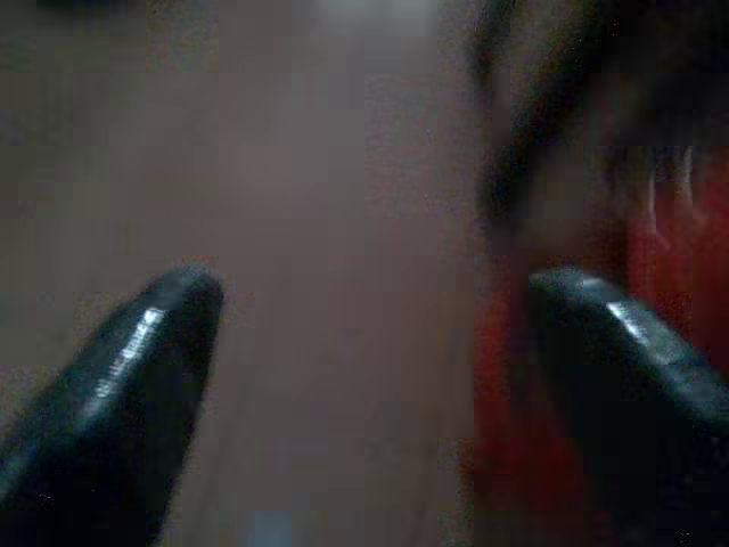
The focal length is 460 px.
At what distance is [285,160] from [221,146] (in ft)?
0.407

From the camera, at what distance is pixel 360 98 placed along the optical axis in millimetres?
914

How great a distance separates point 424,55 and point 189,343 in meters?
1.010

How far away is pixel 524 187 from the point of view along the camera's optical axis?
85.9cm

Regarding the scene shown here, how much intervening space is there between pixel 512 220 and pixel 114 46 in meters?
0.873

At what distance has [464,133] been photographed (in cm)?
89.8

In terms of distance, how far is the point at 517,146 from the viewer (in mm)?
821

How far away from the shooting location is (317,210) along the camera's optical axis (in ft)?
2.731

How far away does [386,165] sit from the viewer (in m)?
0.866

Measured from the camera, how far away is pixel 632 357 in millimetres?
67

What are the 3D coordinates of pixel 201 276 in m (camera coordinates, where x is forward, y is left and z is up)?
(0.093, 0.033, -0.002)

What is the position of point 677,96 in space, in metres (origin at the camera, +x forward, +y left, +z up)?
(0.849, -0.581, 0.315)

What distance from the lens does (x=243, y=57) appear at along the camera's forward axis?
945 mm

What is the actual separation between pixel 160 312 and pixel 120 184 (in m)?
0.879

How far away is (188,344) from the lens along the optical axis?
0.081 meters

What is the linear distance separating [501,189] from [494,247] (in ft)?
0.376

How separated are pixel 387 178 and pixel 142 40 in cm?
59.5

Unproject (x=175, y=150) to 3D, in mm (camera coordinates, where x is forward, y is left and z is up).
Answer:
(858, 350, 215)
